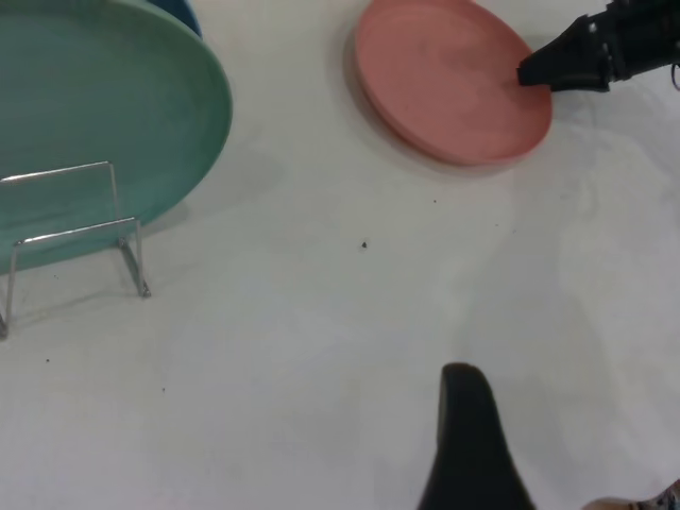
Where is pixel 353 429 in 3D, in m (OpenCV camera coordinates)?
(0.004, 0.110, 0.427)

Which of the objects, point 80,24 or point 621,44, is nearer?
point 80,24

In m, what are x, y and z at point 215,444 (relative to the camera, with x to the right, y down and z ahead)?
(-0.080, 0.110, 0.394)

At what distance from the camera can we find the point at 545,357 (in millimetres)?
506

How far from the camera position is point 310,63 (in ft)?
1.852

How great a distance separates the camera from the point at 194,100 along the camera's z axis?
0.361 meters

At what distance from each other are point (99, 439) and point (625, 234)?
0.476m

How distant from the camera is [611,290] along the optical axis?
1.852ft

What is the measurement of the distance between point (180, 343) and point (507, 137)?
1.170ft

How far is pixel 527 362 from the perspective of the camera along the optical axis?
498 millimetres

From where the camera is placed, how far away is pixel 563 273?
555 millimetres

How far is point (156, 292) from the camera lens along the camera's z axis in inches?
16.69

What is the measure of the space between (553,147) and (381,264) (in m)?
0.242

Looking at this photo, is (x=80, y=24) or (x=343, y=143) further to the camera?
(x=343, y=143)

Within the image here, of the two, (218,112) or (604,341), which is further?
(604,341)

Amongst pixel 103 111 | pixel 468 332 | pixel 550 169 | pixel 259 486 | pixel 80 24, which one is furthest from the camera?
pixel 550 169

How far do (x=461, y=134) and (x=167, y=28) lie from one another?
1.116ft

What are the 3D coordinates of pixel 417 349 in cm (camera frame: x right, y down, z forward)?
(5.0, 6.3, 47.1)

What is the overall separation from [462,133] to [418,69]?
0.244ft

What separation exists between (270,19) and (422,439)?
37.5cm

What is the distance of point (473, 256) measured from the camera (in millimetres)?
529

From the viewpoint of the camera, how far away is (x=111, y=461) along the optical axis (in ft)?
1.216

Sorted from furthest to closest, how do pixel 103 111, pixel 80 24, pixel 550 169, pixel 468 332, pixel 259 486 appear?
pixel 550 169 → pixel 468 332 → pixel 259 486 → pixel 103 111 → pixel 80 24
